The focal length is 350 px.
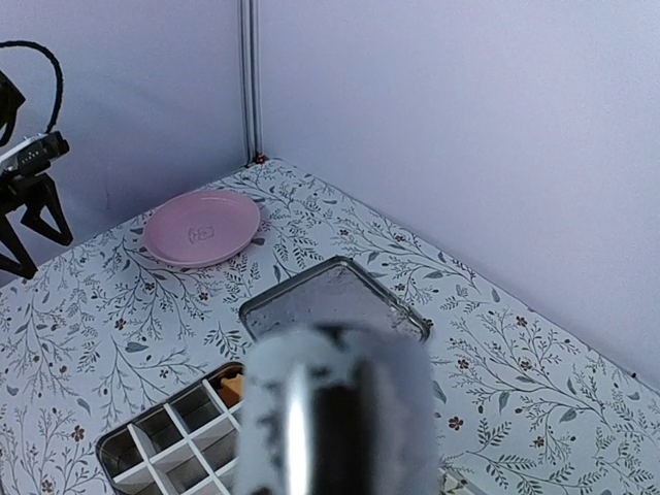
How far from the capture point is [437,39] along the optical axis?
40.3 cm

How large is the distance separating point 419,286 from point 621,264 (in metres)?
0.292

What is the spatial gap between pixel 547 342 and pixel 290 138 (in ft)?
2.007

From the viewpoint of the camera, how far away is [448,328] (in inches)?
17.20

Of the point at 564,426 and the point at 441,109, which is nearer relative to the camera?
the point at 564,426

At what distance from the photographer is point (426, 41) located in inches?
16.36

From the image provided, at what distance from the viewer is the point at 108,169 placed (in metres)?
0.570

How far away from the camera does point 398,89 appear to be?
48.6cm

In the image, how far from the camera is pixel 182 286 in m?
0.471

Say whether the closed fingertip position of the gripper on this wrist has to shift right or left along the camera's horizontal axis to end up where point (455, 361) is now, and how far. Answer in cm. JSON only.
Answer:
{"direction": "right", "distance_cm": 15.1}

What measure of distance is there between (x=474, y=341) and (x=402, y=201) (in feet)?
0.874

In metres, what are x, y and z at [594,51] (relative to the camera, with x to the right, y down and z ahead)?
(0.291, -0.215, 0.271)

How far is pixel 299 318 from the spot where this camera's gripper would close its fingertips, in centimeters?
35.0

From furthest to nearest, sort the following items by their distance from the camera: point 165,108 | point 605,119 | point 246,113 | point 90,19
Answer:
1. point 246,113
2. point 165,108
3. point 90,19
4. point 605,119

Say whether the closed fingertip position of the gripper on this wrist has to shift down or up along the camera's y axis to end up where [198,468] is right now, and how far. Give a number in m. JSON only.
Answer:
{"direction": "down", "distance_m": 0.166}

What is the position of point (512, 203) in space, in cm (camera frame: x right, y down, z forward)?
(24.9, -5.8, 44.0)

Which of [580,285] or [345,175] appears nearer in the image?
[580,285]

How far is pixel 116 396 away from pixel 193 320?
0.144 metres

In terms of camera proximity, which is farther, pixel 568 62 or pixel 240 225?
pixel 240 225

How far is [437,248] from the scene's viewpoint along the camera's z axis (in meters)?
0.566

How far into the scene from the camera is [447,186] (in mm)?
507

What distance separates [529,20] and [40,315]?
77.3 cm

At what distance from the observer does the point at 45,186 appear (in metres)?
0.299

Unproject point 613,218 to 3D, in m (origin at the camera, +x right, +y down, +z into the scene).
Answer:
(0.349, -0.034, 0.338)

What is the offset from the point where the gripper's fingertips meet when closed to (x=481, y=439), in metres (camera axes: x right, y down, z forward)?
(0.161, 0.159, 0.225)

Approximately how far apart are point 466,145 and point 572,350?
0.330 metres

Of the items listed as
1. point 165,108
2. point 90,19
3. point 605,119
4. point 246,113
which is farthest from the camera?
point 246,113
